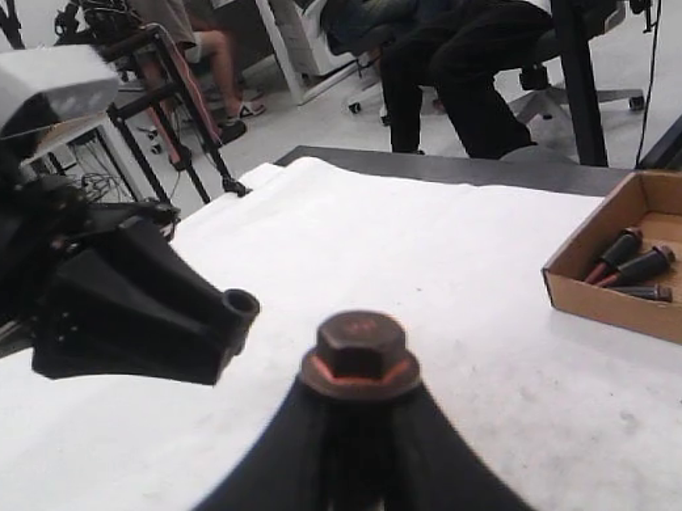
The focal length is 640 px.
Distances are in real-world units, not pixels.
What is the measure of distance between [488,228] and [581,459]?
287 millimetres

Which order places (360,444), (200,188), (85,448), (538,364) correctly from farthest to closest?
1. (200,188)
2. (85,448)
3. (538,364)
4. (360,444)

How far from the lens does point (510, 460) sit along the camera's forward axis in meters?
0.41

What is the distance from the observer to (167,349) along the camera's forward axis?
0.26 meters

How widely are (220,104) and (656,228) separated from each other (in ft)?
11.57

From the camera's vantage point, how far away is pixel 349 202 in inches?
31.00

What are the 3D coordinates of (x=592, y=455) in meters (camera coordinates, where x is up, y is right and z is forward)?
(-0.120, 0.151, 0.388)

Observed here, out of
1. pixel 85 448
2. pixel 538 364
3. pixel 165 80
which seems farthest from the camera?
pixel 165 80

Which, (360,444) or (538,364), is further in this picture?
(538,364)

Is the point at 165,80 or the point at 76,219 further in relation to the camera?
the point at 165,80

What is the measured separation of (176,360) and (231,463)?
253 millimetres

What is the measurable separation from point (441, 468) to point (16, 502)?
1.847 feet

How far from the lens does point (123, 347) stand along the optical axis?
26.3cm

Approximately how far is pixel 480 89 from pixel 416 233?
133.6 cm

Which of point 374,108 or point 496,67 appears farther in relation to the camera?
point 374,108

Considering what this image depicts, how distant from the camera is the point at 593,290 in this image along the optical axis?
1.517ft

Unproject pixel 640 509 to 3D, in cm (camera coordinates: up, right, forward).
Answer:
(-13.8, 16.3, 35.0)

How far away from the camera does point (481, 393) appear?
459mm

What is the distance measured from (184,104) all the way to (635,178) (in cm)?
190.0

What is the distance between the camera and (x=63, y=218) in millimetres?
271

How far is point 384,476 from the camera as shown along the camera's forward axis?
109 millimetres

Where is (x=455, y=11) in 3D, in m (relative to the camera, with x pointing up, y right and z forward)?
(0.770, 0.361, 2.007)

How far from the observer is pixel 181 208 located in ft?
9.53
